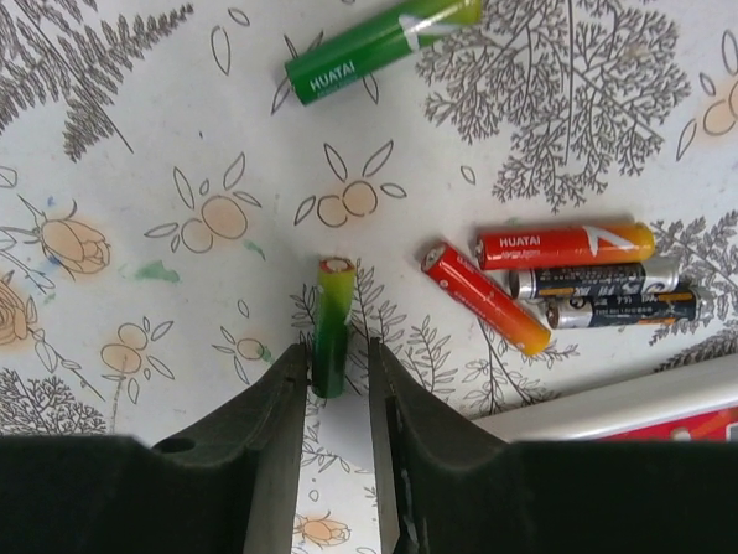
### Moving forward 4 cm along where it's aimed, does the hand stay short of the green battery near [404, 30]? (yes/no)
no

### Determine whether the gripper is lined up with the green battery near [404, 30] to a tolerance of 4.2 cm. (yes/no)
no

